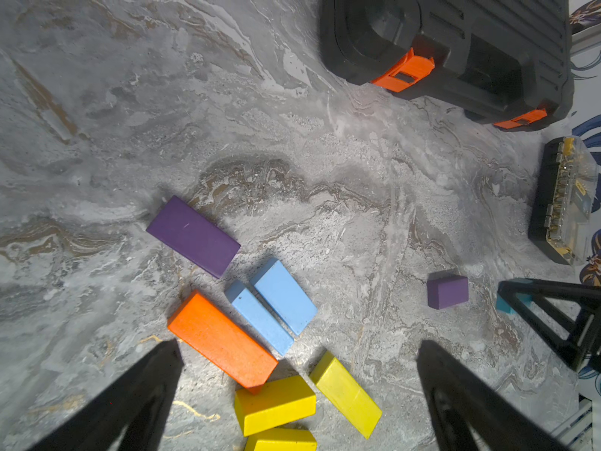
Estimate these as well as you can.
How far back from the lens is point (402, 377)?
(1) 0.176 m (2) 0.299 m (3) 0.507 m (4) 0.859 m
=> 2
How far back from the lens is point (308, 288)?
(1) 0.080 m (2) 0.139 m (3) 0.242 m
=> 3
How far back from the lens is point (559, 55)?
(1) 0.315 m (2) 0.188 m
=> 1
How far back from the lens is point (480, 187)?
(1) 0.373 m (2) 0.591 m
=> 1
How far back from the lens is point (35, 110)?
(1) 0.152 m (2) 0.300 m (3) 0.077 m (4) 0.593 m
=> 1
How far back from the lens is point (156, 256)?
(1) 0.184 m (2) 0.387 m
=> 1
